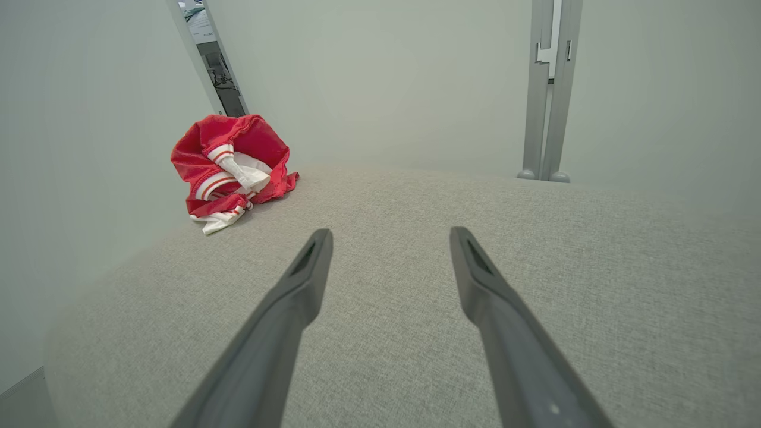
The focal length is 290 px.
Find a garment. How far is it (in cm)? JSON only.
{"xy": [230, 152], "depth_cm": 40.7}
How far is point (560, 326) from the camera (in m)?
0.196
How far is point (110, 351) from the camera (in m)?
0.278
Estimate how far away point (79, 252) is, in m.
0.661
